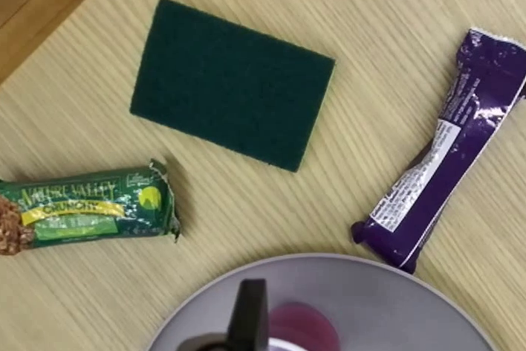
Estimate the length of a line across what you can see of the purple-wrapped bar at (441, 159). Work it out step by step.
Actual span ≈ 14.1 cm
Edge pixels: (383, 259), (512, 41)
Span in the image = sqrt((512 - 383)^2 + (259 - 41)^2) = 253 px
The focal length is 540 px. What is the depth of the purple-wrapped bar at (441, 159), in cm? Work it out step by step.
Depth = focal length * actual span / span in the image = 540 * 14.1 / 253 = 30.1 cm
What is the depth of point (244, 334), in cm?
12.7
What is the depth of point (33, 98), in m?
0.352
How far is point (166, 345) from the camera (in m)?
0.367
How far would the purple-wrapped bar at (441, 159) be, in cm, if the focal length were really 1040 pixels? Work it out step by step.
Depth = focal length * actual span / span in the image = 1040 * 14.1 / 253 = 58.0 cm
